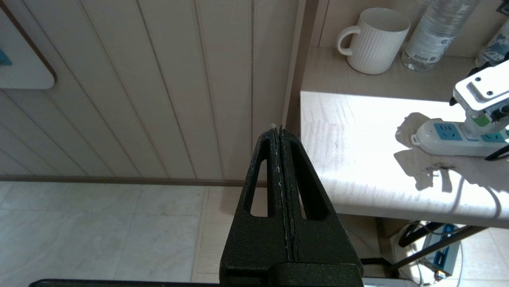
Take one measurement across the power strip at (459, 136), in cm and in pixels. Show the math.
Actual size ≈ 5.2 cm
Opposite edges: (457, 155), (461, 122)
Size in pixels = √((461 - 457)² + (155 - 122)²) = 33 px
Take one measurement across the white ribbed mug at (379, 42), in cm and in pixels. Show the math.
Actual size ≈ 10.5 cm
Opposite edges: (350, 26), (397, 52)
Size in pixels = √((397 - 350)² + (52 - 26)²) = 54 px
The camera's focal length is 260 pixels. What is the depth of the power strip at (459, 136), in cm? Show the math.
Depth = focal length × actual size / size in pixels = 260 × 5.2 / 33 = 41.0 cm
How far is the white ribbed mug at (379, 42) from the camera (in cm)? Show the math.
Depth = focal length × actual size / size in pixels = 260 × 10.5 / 54 = 50.6 cm
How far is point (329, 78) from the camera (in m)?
0.511
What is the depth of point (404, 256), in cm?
101.9
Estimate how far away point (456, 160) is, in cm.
40.1
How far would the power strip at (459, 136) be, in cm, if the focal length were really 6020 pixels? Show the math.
Depth = focal length × actual size / size in pixels = 6020 × 5.2 / 33 = 948.6 cm
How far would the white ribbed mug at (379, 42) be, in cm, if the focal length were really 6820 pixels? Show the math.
Depth = focal length × actual size / size in pixels = 6820 × 10.5 / 54 = 1326.1 cm
